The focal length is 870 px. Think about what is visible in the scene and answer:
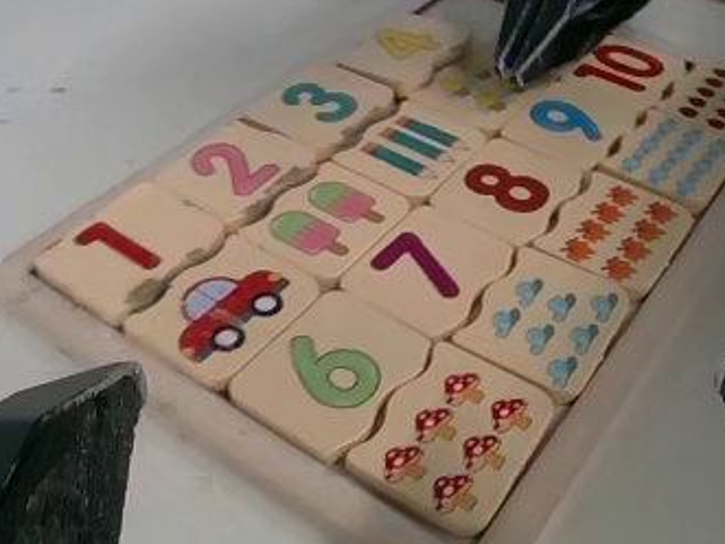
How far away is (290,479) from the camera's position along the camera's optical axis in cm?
15.6

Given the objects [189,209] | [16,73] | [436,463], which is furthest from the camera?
[16,73]

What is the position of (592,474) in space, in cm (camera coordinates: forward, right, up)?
(16.2, 4.4, -3.8)

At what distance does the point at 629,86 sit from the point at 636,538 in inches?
5.76

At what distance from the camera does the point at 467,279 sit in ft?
0.631

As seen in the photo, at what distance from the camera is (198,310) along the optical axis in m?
0.181

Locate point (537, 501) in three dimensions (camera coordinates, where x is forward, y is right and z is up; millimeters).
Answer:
(156, 32, -42)

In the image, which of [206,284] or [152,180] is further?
[152,180]

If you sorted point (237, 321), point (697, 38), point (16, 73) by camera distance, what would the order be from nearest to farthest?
point (237, 321)
point (16, 73)
point (697, 38)

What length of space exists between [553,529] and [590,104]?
135 mm

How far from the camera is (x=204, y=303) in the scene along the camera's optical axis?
182mm

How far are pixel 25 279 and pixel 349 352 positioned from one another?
74mm

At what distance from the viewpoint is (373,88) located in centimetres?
24.4

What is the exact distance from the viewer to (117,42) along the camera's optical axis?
0.265m

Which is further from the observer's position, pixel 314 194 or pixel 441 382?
pixel 314 194

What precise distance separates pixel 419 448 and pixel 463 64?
13.9 cm

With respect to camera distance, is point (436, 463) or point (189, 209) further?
point (189, 209)

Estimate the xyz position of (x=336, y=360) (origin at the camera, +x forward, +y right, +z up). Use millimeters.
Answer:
(173, -5, -18)

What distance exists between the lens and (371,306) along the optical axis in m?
0.184

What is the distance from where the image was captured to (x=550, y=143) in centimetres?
23.1

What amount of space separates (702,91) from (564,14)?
0.056 m

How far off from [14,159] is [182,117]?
0.046 metres

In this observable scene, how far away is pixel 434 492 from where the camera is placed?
6.01 inches
